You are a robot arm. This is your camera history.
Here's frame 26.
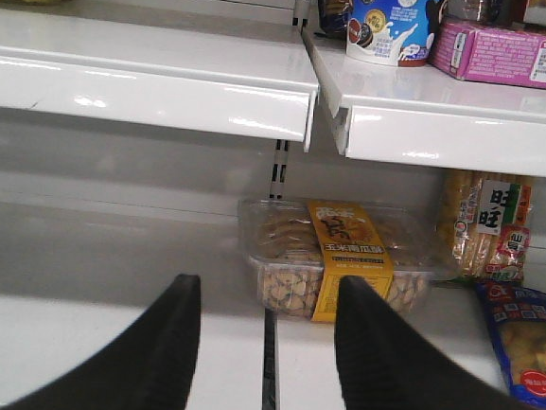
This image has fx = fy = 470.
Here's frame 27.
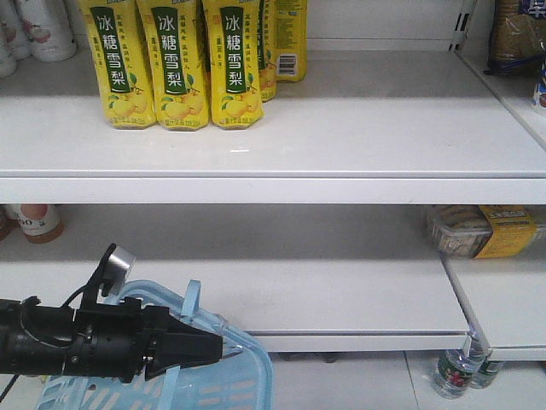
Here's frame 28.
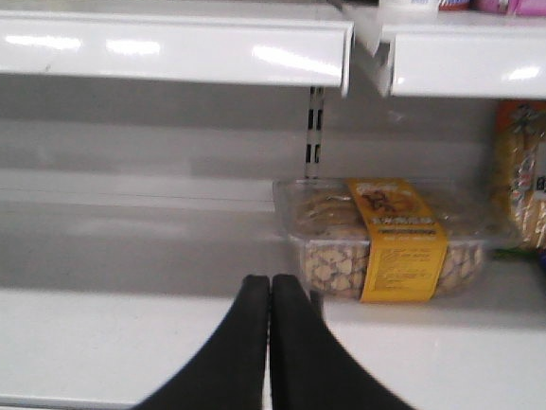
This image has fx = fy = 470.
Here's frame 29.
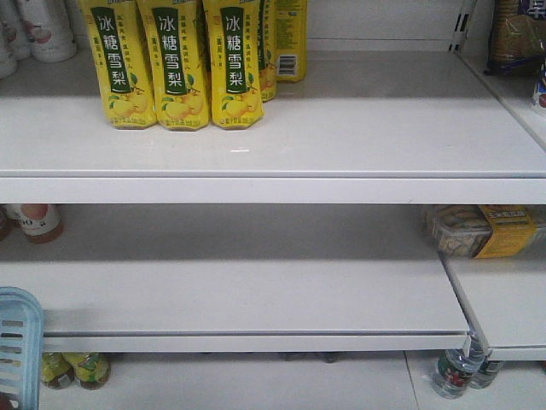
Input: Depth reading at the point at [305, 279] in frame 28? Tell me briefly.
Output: 0.499 meters.
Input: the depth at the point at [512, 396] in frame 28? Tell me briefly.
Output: 0.393 meters.
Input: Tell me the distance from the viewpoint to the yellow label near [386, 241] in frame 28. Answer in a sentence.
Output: It's roughly 0.448 meters from the lens.
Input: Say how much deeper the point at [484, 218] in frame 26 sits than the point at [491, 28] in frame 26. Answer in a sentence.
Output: Depth difference is 0.284 meters.
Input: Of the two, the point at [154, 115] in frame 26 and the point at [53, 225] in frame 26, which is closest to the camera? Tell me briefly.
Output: The point at [154, 115] in frame 26, it seems.
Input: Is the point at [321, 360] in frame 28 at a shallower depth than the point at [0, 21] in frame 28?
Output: Yes
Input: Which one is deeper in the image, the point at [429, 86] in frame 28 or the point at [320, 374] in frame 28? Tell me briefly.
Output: Farther: the point at [429, 86] in frame 28
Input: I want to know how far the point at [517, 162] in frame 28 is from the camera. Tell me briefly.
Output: Estimated at 0.564 meters.
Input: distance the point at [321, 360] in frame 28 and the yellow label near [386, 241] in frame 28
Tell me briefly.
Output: Close to 0.383 meters.
